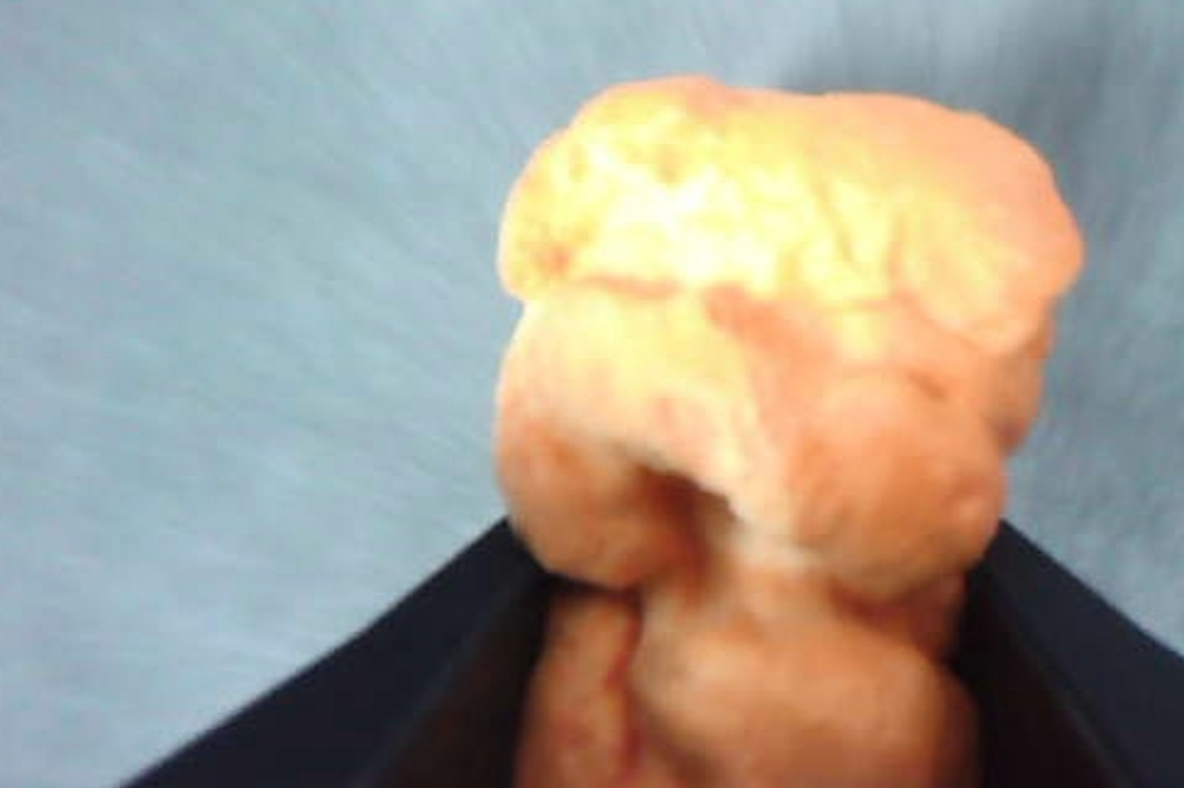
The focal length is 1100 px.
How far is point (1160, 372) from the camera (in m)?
0.160
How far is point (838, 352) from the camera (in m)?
0.084
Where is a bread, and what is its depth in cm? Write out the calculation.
Pixel: (775, 367)
Edge pixels: (495, 450), (1005, 460)
Size in pixels = √((1005 − 495)² + (460 − 450)²) = 510 px
Physical size ≈ 4.1 cm
Distance = focal length × physical size ÷ size in pixels = 1100 × 4.1 ÷ 510 = 8.8 cm
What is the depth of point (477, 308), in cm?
17.3
